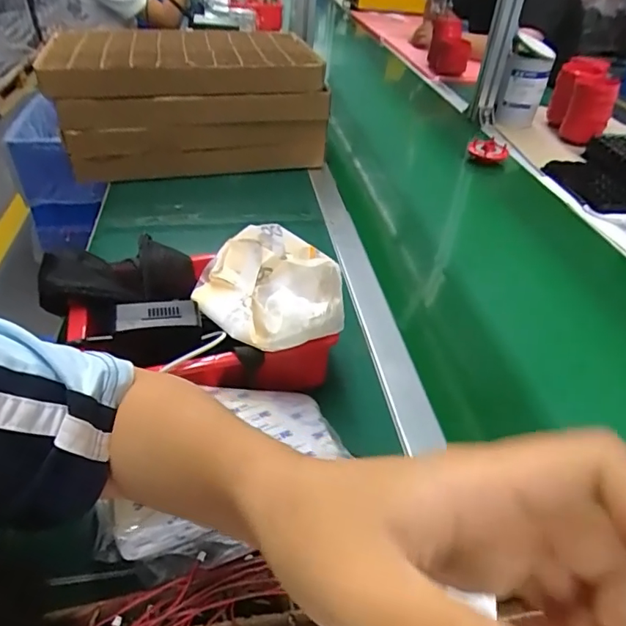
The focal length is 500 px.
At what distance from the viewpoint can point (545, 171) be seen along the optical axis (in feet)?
3.366

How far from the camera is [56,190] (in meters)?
1.487

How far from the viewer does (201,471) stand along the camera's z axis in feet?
0.706

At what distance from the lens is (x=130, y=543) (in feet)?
1.082

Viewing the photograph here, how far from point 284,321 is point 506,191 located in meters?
0.738

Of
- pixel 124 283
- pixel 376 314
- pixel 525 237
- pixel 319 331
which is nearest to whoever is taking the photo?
pixel 319 331

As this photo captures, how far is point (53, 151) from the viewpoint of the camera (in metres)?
1.426

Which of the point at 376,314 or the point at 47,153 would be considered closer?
the point at 376,314

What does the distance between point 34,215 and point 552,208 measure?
1.447 meters

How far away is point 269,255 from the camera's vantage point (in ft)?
1.452

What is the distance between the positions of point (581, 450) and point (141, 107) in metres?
0.843

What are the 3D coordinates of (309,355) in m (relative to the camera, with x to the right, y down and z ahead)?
(-0.003, 0.040, 0.472)

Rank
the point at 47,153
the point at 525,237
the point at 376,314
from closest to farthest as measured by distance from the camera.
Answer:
the point at 376,314, the point at 525,237, the point at 47,153

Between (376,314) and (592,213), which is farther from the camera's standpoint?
(592,213)

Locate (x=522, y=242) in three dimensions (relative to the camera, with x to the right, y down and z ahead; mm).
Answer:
(400, -135, 947)

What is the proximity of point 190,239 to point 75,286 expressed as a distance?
0.949ft

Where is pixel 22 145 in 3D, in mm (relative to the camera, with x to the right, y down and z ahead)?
(-839, -483, 1430)

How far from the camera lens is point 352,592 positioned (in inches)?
4.82

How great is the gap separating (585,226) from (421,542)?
0.875 meters

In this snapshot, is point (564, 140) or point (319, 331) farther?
point (564, 140)

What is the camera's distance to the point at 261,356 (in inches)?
17.39

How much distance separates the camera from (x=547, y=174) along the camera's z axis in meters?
1.031

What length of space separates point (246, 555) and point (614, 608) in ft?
0.827
